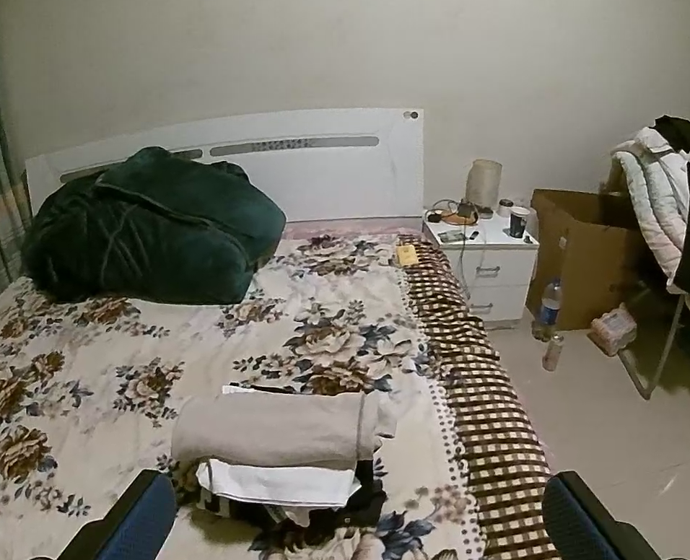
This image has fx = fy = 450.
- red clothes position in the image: can't see any red clothes
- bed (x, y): (22, 361)
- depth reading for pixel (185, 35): 1.60 metres
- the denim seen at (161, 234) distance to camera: not in this picture
